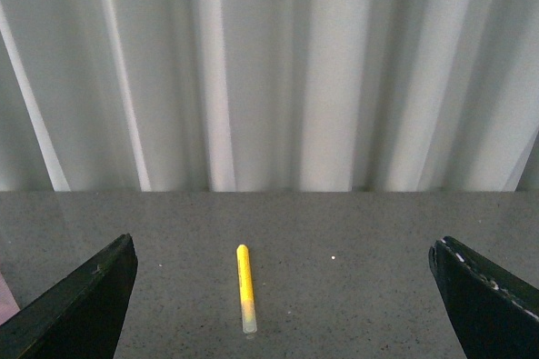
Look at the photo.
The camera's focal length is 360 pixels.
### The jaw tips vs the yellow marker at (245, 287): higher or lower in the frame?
Higher.

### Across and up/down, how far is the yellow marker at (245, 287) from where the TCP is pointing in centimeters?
1 cm left, then 28 cm down.

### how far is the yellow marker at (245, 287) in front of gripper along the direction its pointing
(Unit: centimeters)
Roughly 23 cm.

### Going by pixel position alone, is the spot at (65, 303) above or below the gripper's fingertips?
Below.

